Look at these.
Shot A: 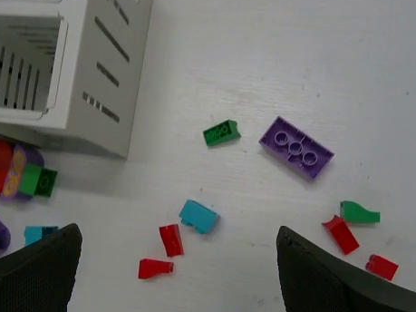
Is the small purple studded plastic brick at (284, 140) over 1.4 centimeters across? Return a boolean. True
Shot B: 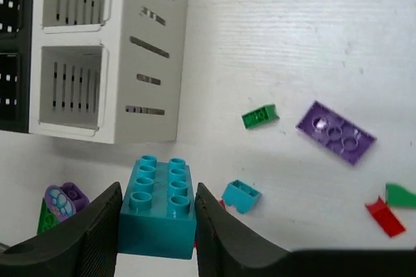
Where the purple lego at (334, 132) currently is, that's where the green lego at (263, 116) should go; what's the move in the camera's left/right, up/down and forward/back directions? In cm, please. Right 5.9 centimeters, down 1.9 centimeters, back 3.0 centimeters.
